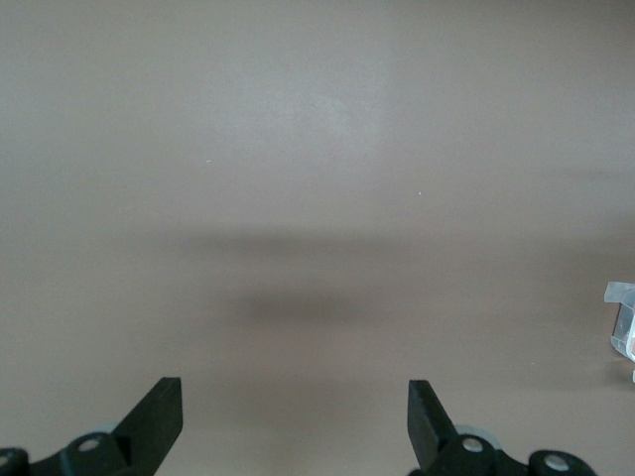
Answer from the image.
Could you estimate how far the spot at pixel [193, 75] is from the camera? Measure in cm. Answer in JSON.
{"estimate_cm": 45.8}
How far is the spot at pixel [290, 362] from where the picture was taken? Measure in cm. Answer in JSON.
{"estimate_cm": 53.7}
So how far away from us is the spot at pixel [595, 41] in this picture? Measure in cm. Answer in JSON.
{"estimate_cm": 47.5}
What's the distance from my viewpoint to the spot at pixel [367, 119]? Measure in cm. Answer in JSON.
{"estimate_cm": 47.9}
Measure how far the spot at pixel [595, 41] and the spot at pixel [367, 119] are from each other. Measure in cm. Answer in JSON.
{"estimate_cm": 30.0}
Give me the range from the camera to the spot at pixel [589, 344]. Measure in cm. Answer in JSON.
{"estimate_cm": 55.9}
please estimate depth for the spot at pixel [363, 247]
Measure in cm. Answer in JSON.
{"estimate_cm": 51.1}
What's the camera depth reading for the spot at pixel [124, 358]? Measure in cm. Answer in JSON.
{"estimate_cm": 52.2}
